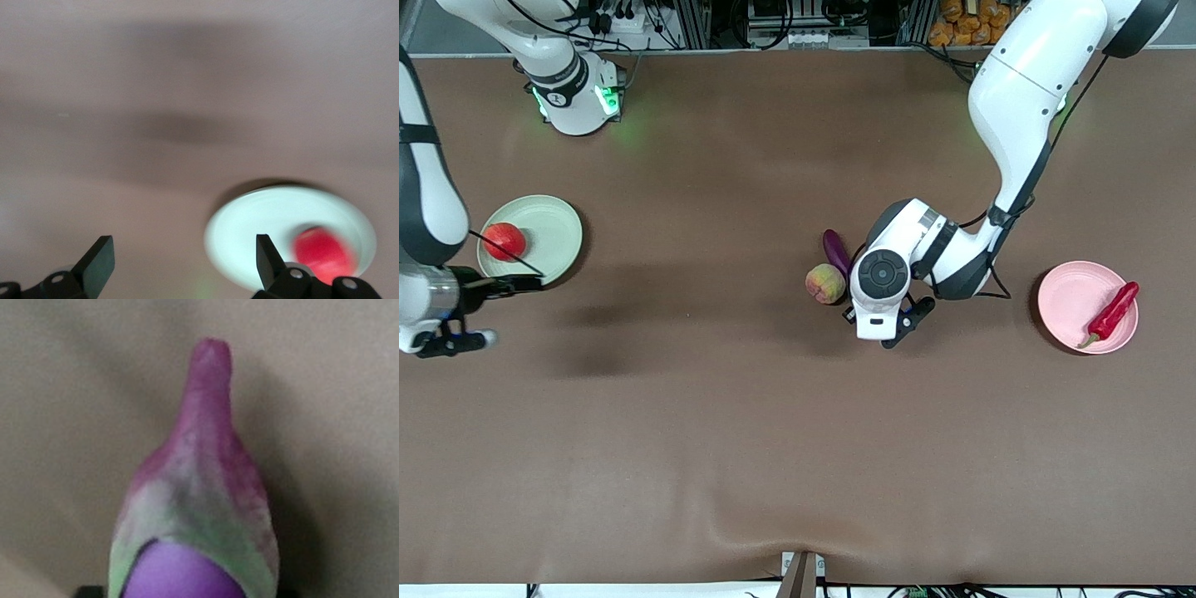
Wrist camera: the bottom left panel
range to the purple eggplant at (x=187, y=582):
4.5 inches.
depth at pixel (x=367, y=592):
5.8 inches.
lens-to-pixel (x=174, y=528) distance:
4.5 inches.
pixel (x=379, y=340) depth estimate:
5.0 inches.
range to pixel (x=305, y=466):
5.5 inches.
